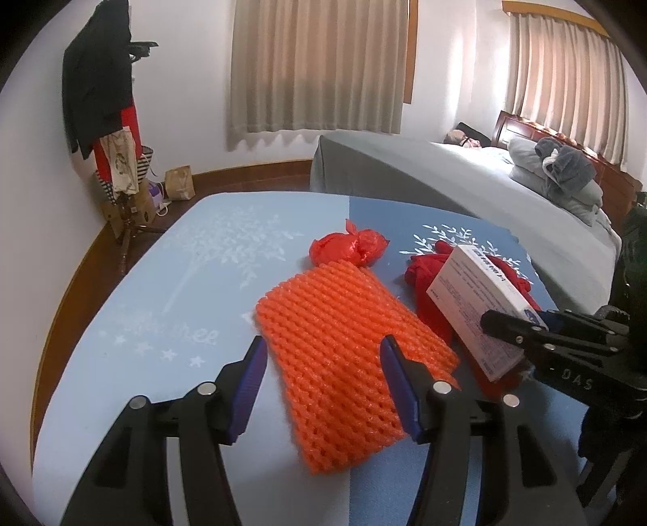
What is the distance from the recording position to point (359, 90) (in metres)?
1.618

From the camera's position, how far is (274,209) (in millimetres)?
366

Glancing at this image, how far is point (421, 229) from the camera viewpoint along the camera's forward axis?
346 millimetres

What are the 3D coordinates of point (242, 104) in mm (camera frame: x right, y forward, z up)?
(-591, 1422, 1249)

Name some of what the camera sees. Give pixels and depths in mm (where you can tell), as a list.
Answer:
- grey bed [445,178]: 781 mm
- orange foam net [343,355]

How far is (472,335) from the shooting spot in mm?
167

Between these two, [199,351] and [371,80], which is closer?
[199,351]

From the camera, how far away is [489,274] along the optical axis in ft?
0.513

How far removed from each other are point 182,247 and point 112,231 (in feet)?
4.743

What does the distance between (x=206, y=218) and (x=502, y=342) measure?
39.3 cm

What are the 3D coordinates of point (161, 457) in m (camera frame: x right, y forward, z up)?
(-0.049, 0.048, -0.055)

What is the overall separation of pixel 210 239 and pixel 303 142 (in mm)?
1873

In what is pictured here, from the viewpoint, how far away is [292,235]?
312mm

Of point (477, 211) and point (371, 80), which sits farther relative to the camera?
point (371, 80)

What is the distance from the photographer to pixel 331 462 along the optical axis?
0.109m

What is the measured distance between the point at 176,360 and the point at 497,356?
24.8cm

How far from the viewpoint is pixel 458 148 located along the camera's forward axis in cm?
165.0

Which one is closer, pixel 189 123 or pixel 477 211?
pixel 477 211
